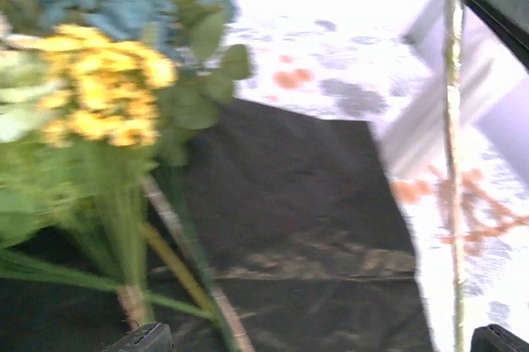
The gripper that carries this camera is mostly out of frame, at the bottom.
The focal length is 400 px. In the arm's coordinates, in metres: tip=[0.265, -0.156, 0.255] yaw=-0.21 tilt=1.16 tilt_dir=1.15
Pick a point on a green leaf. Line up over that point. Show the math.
Green leaf: at (235, 60)
Spot straight below the gripper: below the picture
Error right in the picture ≈ -0.027 m
Error up in the picture ≈ 0.337 m
Picture right, in the arm's axes = (cos(yaw), sin(yaw)) = (cos(-0.21), sin(-0.21)) = (0.978, -0.208)
Picture up, in the arm's axes = (-sin(yaw), cos(yaw)) = (0.208, 0.978)
Move = error right × picture right + error up × picture up = -0.027 × (0.978, -0.208) + 0.337 × (0.208, 0.978) = (0.044, 0.335) m
Goal = tip + move = (0.265, -0.156) + (0.044, 0.335) = (0.309, 0.179) m
Distance to move = √(0.044² + 0.335²) = 0.338 m
Lined up already (within 0.02 m)? 0.338 ≥ 0.02, so no
